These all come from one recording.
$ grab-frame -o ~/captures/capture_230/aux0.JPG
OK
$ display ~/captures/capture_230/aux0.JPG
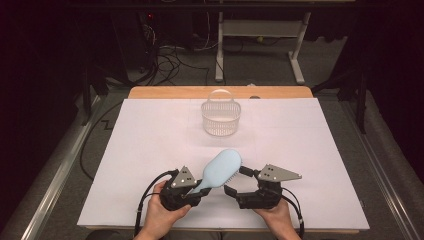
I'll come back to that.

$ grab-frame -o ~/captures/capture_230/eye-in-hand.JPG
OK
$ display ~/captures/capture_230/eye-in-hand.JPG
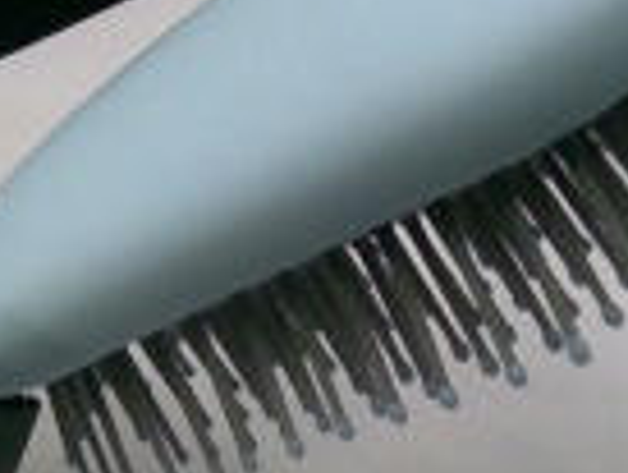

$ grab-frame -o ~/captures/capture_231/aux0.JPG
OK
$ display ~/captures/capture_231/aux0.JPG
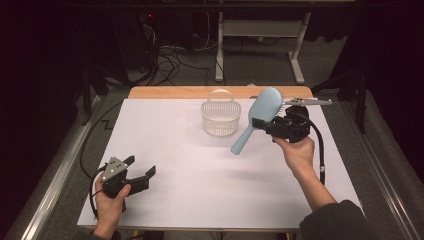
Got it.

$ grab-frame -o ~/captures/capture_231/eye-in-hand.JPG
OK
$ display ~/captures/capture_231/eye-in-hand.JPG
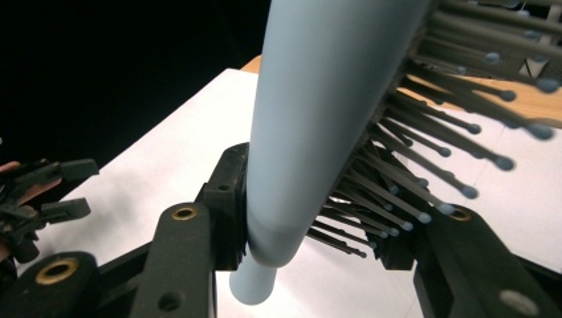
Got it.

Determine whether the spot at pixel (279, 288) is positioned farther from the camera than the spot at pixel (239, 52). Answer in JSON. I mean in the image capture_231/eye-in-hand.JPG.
{"result": false}
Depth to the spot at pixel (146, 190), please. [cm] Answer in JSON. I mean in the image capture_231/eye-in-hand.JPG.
{"result_cm": 43.1}
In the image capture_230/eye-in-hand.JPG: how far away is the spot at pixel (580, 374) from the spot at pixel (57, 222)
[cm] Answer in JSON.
{"result_cm": 15.4}
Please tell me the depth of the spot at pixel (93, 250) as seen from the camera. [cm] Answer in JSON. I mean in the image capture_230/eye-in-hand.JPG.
{"result_cm": 10.3}
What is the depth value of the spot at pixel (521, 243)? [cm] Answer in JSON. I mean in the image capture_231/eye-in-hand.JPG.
{"result_cm": 23.0}
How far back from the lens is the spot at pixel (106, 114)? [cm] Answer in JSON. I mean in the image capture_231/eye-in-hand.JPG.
{"result_cm": 102.6}
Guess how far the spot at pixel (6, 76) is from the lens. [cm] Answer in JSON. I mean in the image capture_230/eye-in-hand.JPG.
{"result_cm": 47.1}
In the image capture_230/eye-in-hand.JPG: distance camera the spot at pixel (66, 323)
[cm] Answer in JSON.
{"result_cm": 10.6}
